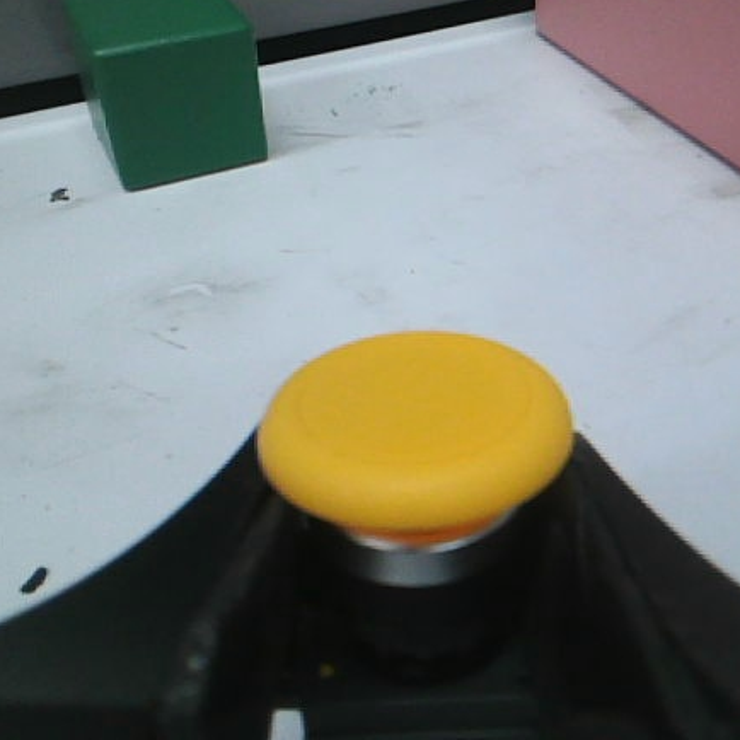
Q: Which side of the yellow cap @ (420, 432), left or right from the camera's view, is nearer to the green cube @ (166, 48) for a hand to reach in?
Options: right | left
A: left
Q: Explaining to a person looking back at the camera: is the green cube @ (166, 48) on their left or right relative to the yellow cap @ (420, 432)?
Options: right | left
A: right
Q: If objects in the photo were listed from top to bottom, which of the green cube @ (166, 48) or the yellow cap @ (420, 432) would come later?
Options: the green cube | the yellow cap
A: the yellow cap
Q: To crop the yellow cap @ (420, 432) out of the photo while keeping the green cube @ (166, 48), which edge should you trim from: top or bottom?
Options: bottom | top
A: bottom
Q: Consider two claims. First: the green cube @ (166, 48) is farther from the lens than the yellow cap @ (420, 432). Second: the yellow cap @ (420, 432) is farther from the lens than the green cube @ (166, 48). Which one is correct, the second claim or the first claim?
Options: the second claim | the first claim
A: the first claim
